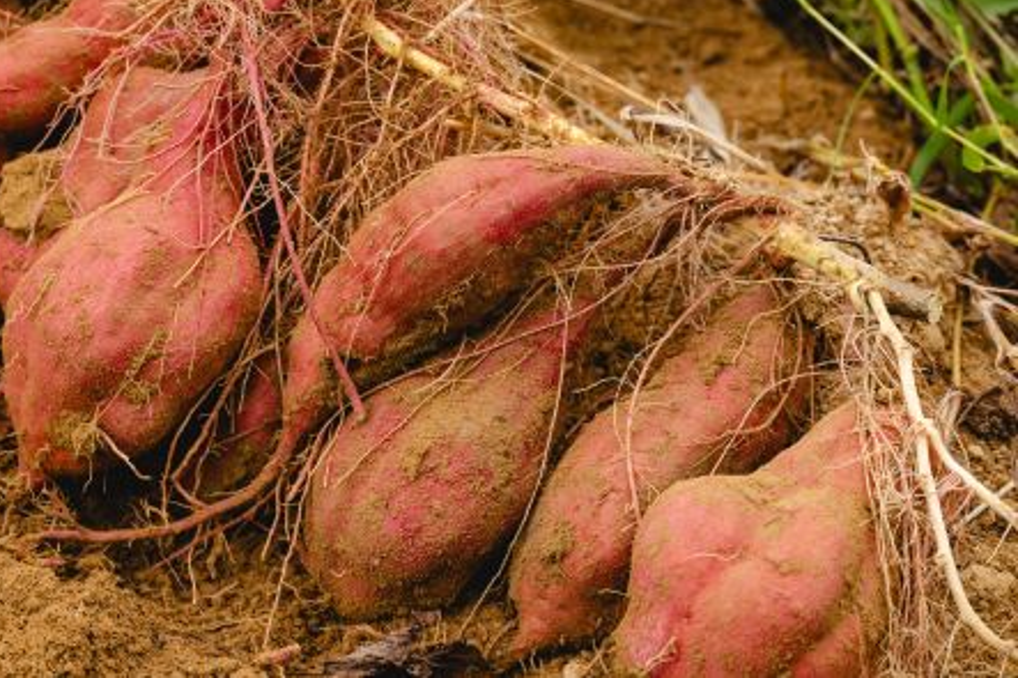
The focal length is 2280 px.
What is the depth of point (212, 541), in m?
0.874
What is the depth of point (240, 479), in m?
0.873
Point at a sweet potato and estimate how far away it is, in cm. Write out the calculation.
Position in the image: (446, 258)
Endpoints: (286, 382), (617, 148)
Size in the image = √((617 − 286)² + (382 − 148)²) = 405 px
Real size ≈ 15.0 cm
Distance = focal length × real size / size in the image = 2280 × 15.0 / 405 = 84.4 cm
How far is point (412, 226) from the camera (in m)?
0.843
